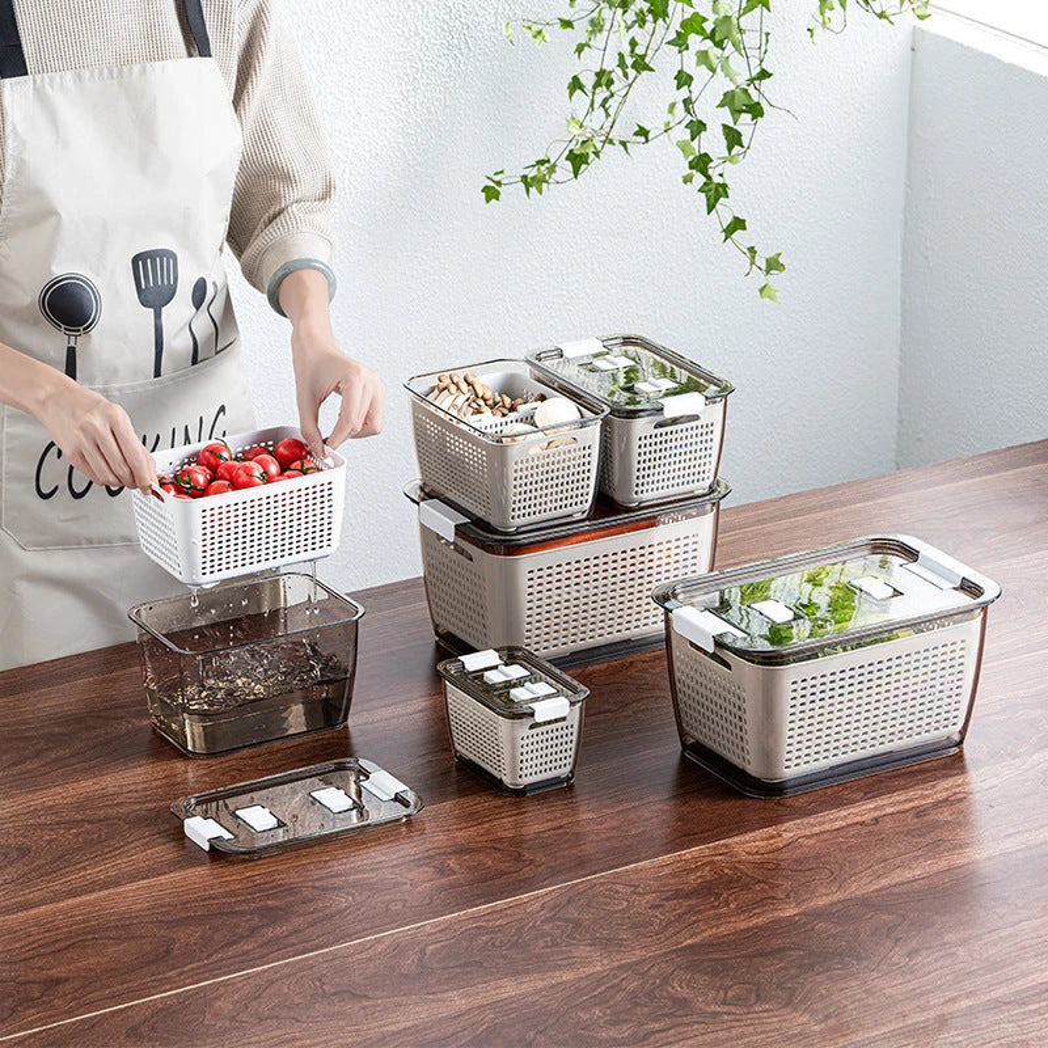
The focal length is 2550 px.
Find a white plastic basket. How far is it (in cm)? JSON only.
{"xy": [241, 518], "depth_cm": 217.1}
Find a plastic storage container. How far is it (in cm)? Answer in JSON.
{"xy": [824, 662], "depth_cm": 211.9}
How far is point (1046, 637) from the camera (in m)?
2.417
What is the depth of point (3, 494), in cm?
255.6
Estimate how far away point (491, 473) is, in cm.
229.6
